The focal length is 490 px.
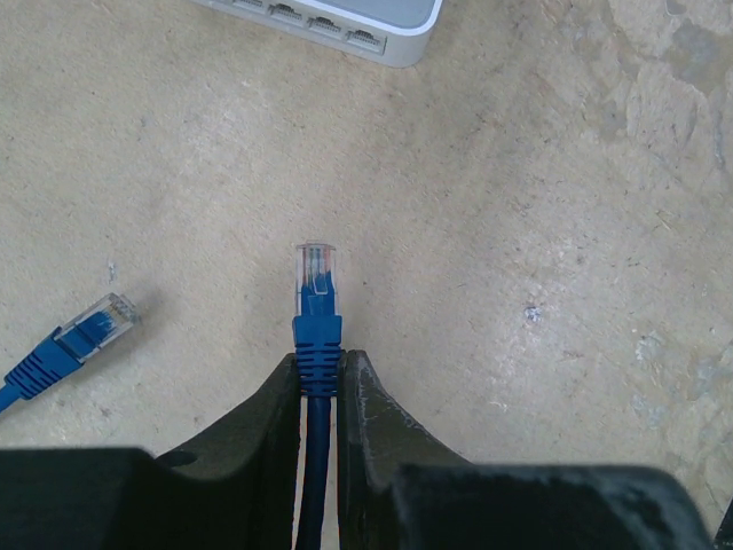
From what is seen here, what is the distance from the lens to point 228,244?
0.579 feet

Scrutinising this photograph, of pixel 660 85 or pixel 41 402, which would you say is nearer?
pixel 41 402

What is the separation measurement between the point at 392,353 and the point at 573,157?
0.101m

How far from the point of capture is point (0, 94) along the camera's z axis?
17.5 cm

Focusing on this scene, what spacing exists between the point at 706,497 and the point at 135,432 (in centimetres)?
20.7

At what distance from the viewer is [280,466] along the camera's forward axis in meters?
0.083

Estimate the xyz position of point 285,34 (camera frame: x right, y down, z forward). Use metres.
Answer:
(-0.031, -0.091, 0.185)

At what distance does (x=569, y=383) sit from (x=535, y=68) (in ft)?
0.394

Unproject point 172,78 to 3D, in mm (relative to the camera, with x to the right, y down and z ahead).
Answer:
(-72, -73, 180)

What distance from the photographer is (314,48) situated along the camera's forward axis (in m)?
0.186

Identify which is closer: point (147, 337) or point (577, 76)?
point (147, 337)

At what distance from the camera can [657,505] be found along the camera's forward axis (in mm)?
34

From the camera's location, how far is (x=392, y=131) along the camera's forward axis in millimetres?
185

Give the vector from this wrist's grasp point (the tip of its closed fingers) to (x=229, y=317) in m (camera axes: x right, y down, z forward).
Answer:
(-0.037, -0.010, 0.026)

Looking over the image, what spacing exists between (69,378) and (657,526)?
0.605 feet

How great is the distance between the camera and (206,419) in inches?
6.70

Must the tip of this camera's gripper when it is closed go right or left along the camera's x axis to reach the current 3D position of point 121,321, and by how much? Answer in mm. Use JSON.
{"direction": "left", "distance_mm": 65}

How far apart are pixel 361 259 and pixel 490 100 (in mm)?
79

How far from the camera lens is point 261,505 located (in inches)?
2.55

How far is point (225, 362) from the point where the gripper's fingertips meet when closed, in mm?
46

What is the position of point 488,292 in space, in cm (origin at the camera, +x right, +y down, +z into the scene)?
(4.5, 0.7, 18.2)

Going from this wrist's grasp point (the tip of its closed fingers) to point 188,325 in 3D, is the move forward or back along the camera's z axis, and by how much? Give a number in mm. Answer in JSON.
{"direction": "forward", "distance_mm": 25}

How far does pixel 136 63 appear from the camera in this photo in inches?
7.09
